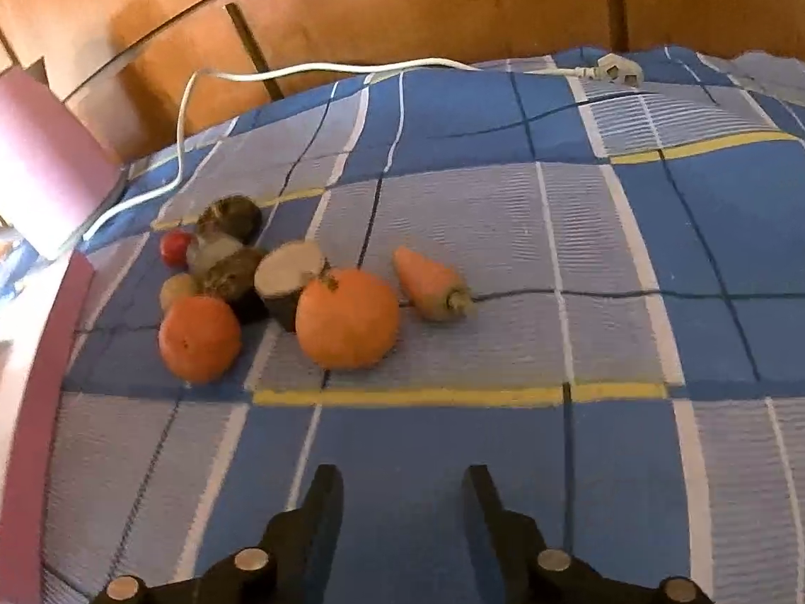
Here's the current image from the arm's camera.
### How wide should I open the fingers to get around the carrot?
approximately 23 millimetres

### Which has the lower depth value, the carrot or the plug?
the carrot

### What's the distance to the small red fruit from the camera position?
approximately 251 millimetres

